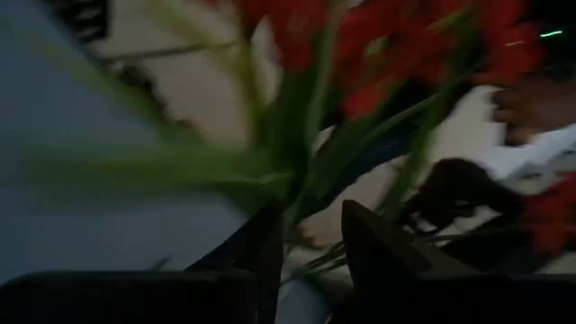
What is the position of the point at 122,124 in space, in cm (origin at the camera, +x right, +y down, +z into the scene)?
(-24.3, -5.8, 42.0)

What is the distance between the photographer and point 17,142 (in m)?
0.34

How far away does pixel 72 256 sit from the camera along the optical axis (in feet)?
0.95

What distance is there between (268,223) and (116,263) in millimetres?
292

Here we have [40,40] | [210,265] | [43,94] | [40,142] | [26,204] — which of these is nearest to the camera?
[210,265]

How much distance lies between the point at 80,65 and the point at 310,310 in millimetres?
504

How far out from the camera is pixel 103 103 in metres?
0.43

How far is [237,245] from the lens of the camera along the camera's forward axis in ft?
0.23

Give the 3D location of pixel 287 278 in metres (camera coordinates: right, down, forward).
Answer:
(-0.003, 0.142, 0.364)

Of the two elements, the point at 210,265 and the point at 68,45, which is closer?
the point at 210,265

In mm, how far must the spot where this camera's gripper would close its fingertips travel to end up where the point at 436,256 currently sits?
51

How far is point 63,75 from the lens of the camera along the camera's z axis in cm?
43.2

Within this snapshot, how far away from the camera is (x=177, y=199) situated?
14.93 inches

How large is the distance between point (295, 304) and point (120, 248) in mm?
209

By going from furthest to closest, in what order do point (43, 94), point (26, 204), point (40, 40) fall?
point (40, 40), point (43, 94), point (26, 204)

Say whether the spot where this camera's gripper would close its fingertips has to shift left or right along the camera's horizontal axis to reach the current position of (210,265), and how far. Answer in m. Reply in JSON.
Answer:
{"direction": "left", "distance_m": 0.027}

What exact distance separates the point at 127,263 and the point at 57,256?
6.3cm

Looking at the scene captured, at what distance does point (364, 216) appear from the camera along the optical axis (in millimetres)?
89

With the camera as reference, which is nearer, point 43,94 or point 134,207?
point 134,207

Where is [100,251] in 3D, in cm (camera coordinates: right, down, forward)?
(-19.8, 9.1, 30.2)

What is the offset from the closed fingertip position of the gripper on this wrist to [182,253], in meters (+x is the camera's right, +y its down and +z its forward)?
(-0.135, 0.083, 0.227)

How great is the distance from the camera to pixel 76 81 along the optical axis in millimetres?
435

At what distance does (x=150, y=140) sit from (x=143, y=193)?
9.4 cm

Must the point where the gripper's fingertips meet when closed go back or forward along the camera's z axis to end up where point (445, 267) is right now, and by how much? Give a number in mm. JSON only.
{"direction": "back", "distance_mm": 51}

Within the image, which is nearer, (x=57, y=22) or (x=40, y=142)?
(x=40, y=142)

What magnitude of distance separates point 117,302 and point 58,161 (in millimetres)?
402

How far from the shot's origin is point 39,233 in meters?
0.29
